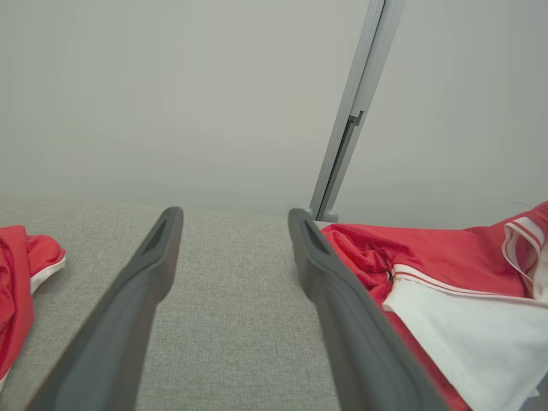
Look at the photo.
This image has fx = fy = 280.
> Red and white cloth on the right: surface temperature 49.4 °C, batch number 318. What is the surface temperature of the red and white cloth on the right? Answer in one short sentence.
Its surface temperature is 49.4 °C.
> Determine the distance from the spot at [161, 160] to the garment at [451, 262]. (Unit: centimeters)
58.4 centimeters
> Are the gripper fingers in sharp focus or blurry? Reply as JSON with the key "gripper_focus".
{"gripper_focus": "blurry"}
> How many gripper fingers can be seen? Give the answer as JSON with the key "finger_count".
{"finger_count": 2}
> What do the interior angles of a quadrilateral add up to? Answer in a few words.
360 degrees
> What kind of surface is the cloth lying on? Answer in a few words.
A flat, grey, textured surface
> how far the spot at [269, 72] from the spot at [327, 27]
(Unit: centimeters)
14.4 centimeters
